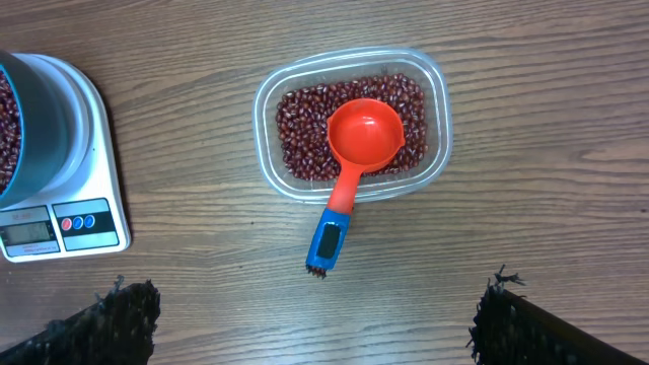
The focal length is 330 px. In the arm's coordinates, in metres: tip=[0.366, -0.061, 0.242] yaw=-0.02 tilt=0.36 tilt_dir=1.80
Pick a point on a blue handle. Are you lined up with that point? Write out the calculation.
Blue handle: pixel (332, 238)
Spot straight below the gripper: (342, 208)
Gap right in the image ≈ -0.008 m
Gap up in the image ≈ -0.022 m
Image right, in the arm's axes = (cos(yaw), sin(yaw)) = (cos(-0.02), sin(-0.02)) = (1.000, -0.020)
Image up, in the arm's axes = (-sin(yaw), cos(yaw)) = (0.020, 1.000)
Move = gap right × image right + gap up × image up = -0.008 × (1.000, -0.020) + (-0.022) × (0.020, 1.000) = (-0.008, -0.022) m
Goal = tip + move = (0.366, -0.061) + (-0.008, -0.022) = (0.358, -0.083) m
Length of the move = √((-0.008)² + (-0.022)²) = 0.023 m
Lined up (within 0.02 m)? 0.023 ≥ 0.02, so no
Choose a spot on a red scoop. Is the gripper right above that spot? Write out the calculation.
Red scoop: pixel (362, 137)
Spot straight below the gripper: (342, 208)
Gap right in the image ≈ 0.016 m
Gap up in the image ≈ 0.057 m
Image right, in the arm's axes = (cos(yaw), sin(yaw)) = (cos(-0.02), sin(-0.02)) = (1.000, -0.020)
Image up, in the arm's axes = (-sin(yaw), cos(yaw)) = (0.020, 1.000)
Move = gap right × image right + gap up × image up = 0.016 × (1.000, -0.020) + 0.057 × (0.020, 1.000) = (0.017, 0.057) m
Goal = tip + move = (0.366, -0.061) + (0.017, 0.057) = (0.383, -0.004) m
Length of the move = √(0.017² + 0.057²) = 0.059 m
Lined up (within 0.02 m)? 0.059 ≥ 0.02, so no
